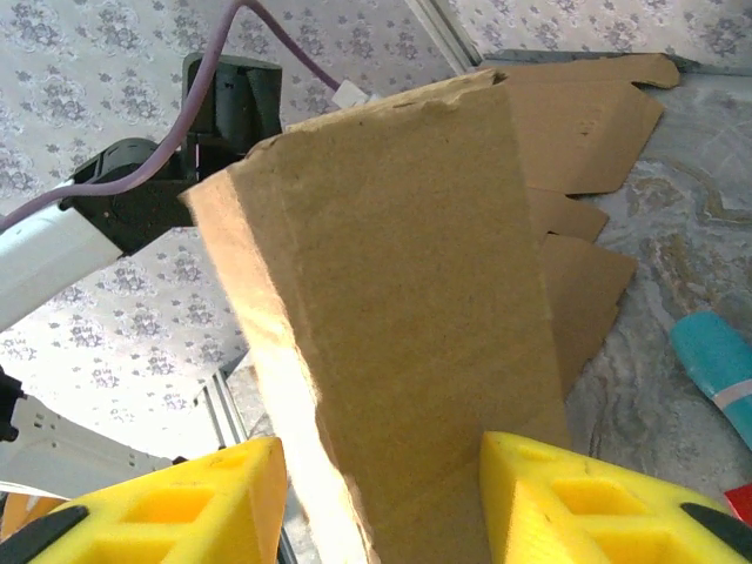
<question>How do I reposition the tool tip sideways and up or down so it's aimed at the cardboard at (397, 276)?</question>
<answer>Right 0.3 centimeters, then up 3.6 centimeters</answer>
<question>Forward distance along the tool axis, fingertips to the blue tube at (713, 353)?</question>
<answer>21.1 centimeters</answer>
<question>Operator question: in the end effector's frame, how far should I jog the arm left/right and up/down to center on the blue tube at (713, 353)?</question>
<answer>Right 24.8 centimeters, then down 11.8 centimeters</answer>
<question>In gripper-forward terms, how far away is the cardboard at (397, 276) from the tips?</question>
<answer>0.8 centimeters</answer>
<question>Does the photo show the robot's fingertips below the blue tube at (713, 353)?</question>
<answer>Yes</answer>
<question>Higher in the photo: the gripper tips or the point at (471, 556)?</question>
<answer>The gripper tips</answer>
